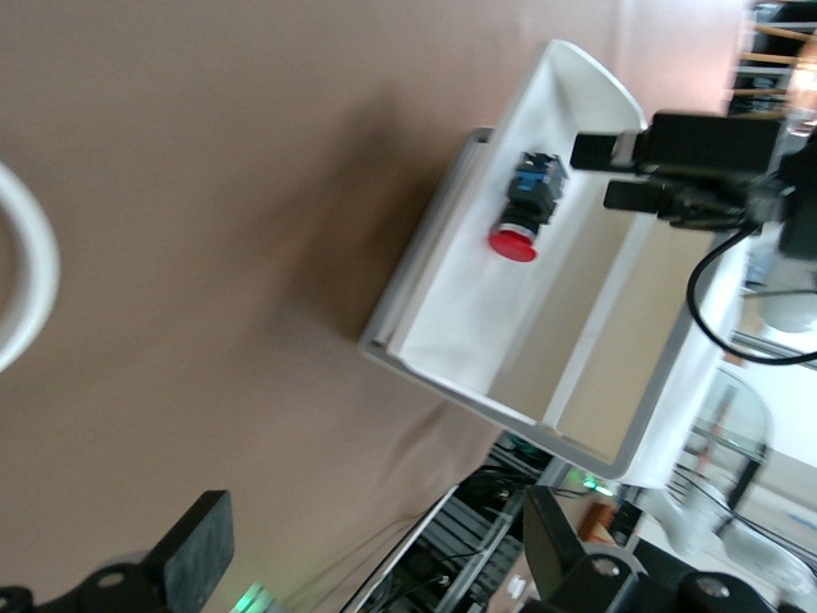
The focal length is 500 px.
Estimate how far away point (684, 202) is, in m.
0.347
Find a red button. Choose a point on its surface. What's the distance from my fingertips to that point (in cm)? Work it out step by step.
Where the fingertips would meet: at (381, 499), depth ≈ 16.4 cm
Red button: at (508, 243), depth ≈ 41.8 cm
Ahead = object depth - fingertip depth = 41.8 - 16.4 = 25.4 cm
Right of the fingertips ≈ 9.1 cm
Down from the fingertips ≈ -12.0 cm
Total distance = √(ahead² + right² + down²) = √(25.4² + 9.1² + (-12.0)²) = 29.5 cm
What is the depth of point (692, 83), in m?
1.073
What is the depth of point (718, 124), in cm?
29.9
